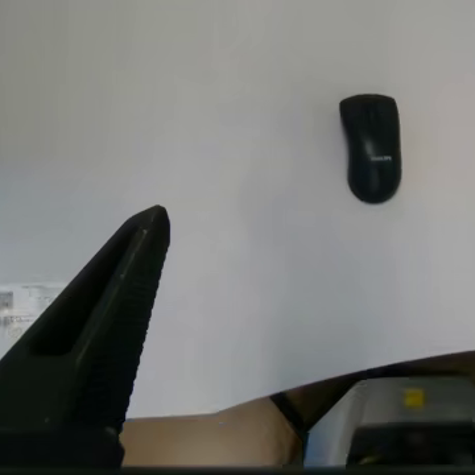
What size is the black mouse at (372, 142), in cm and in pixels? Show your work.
True span ≈ 10.7 cm
Endpoints: (367, 95), (380, 203)
Span in pixels = √((380 - 367)² + (203 - 95)²) = 109 px
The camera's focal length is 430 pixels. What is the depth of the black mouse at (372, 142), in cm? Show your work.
Distance from the camera = focal length × true span / span in pixels = 430 × 10.7 / 109 = 42.2 cm
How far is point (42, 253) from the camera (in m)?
0.392
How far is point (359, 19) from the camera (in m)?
0.463
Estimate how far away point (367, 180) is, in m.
0.412
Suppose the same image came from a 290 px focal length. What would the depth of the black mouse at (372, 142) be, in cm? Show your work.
Distance from the camera = focal length × true span / span in pixels = 290 × 10.7 / 109 = 28.5 cm
